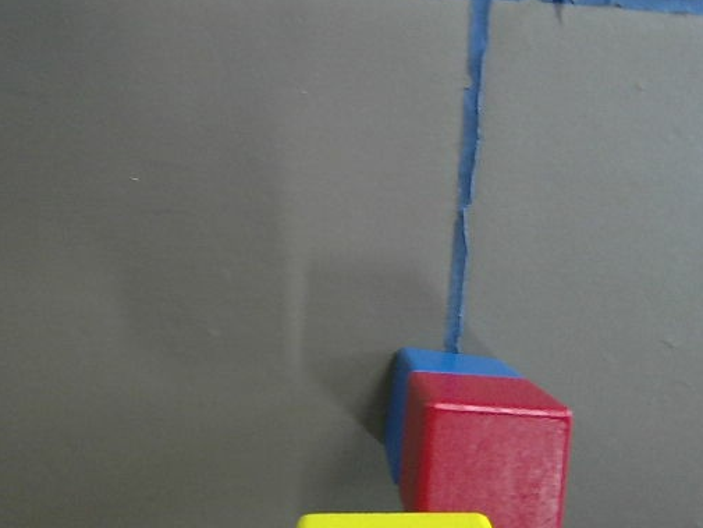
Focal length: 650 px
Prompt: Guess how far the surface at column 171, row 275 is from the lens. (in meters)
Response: 0.307 meters

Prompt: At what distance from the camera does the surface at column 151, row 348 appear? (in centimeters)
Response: 30.8 centimeters

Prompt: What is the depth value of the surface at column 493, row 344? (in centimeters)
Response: 31.6 centimeters

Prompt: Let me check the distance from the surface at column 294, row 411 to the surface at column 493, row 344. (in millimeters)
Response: 102 millimeters

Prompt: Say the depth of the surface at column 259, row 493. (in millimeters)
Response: 314 millimeters

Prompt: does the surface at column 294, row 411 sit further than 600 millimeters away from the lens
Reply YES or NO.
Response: NO

